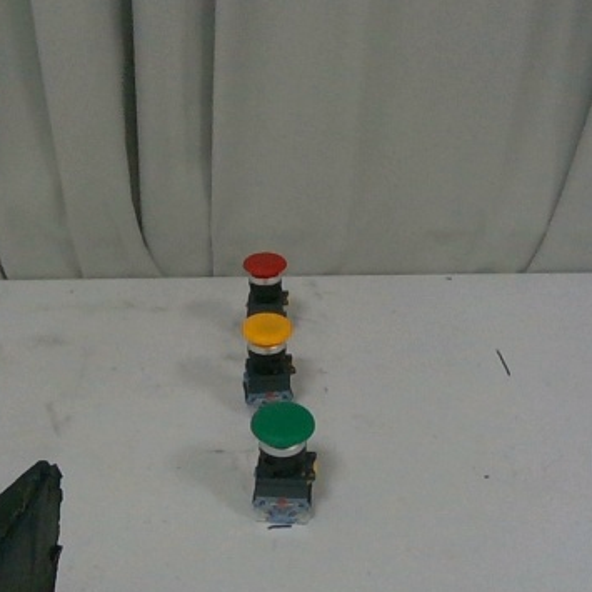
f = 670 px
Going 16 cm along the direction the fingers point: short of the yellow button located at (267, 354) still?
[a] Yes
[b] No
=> a
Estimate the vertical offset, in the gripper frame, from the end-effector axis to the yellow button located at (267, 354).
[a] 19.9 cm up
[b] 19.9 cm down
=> b
